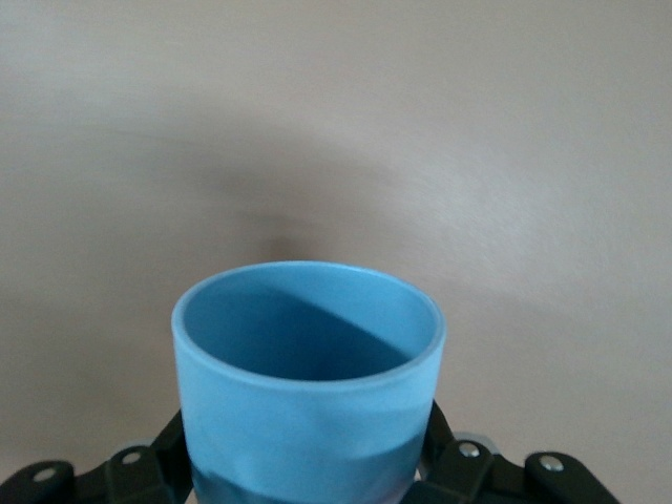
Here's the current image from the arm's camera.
Q: Of the spot at pixel <437, 363> and the cup near <311, 398>, which one is farther from the camera?
A: The spot at pixel <437, 363> is the more distant one.
Q: How much further away from here is the spot at pixel <496, 377> than the spot at pixel <578, 462>?
A: The spot at pixel <496, 377> is 14.9cm farther back.
Q: Which object lies further away from the lens, the spot at pixel <83, 354> or the spot at pixel <207, 416>?
A: The farther one is the spot at pixel <83, 354>.
Q: Please tell me the depth of the spot at pixel <628, 487> as seen from the camera.
A: 25.3cm.
Q: Any idea how far the spot at pixel <86, 134> is from the cup near <311, 398>?
A: Approximately 23.4cm.
Q: Looking at this photo, what's the depth of the spot at pixel <86, 134>?
A: Approximately 24.1cm.
